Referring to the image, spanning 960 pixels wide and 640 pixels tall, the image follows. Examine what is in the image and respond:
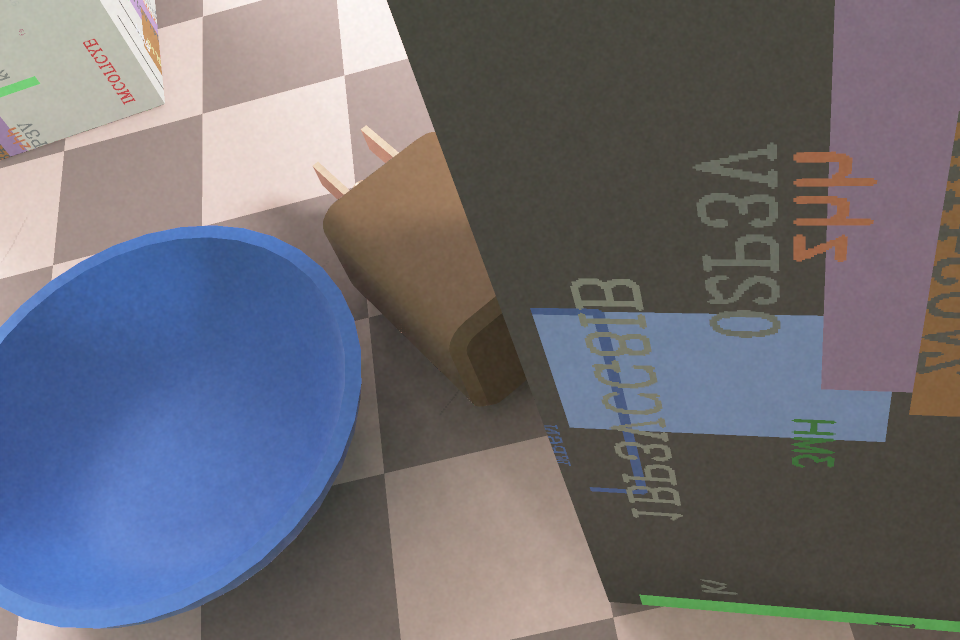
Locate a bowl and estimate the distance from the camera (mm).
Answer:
(168,423), 233 mm

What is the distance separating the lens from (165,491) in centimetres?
22.4

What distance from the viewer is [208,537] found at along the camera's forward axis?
8.53 inches

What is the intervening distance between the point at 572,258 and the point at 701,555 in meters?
0.07

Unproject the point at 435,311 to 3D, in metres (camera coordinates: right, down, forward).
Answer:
(-0.008, -0.001, 0.205)

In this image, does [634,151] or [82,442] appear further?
[82,442]

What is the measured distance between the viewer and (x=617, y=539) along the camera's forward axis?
17.3 centimetres

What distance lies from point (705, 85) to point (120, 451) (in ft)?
0.56

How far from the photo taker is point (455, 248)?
0.21 metres

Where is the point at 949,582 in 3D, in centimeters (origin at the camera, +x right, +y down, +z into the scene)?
(6.7, 3.7, 16.6)

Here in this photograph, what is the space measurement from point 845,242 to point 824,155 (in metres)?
0.01

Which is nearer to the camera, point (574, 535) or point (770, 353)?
point (770, 353)

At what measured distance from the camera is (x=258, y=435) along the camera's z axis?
227mm

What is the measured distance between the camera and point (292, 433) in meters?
0.23

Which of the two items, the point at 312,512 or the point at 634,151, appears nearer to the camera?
the point at 634,151

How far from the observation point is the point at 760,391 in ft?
0.42

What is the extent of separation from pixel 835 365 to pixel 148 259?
155mm

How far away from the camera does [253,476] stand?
222 millimetres
